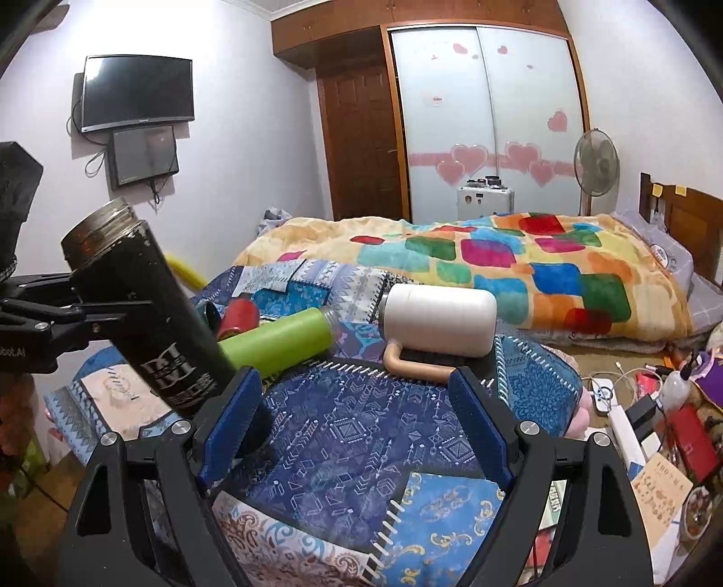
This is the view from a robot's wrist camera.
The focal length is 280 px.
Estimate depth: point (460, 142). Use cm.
172.2 cm

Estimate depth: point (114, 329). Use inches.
3.8 in

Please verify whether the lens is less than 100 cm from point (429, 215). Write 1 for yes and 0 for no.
0

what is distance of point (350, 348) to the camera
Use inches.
15.0 in

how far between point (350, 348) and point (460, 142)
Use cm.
198.7 cm

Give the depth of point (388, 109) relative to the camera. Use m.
2.244 m

